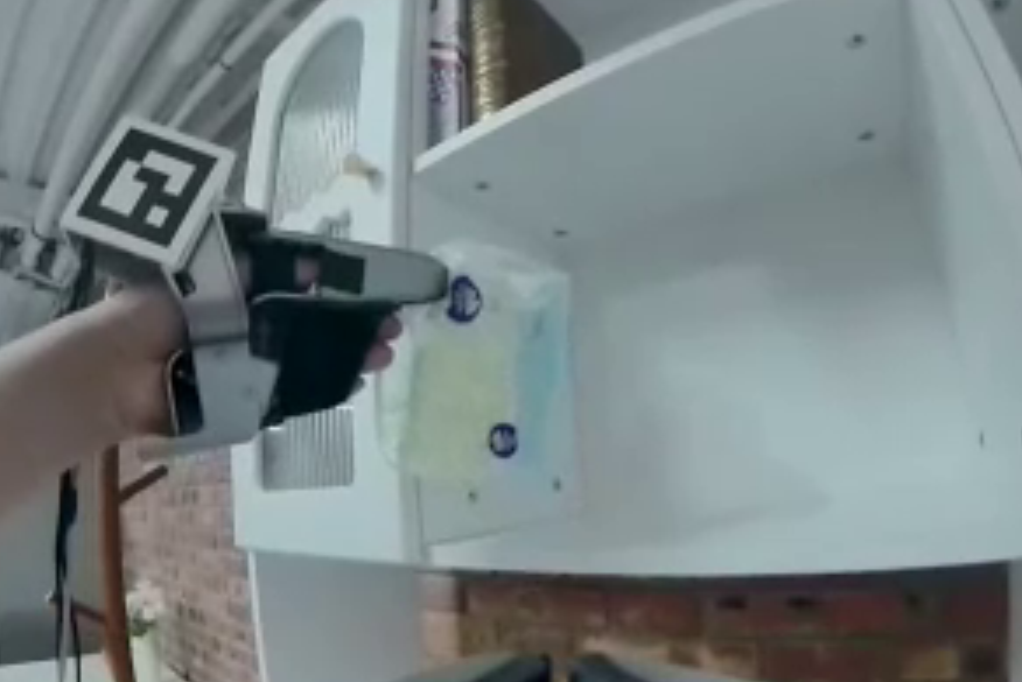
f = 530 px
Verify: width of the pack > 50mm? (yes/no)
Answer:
yes
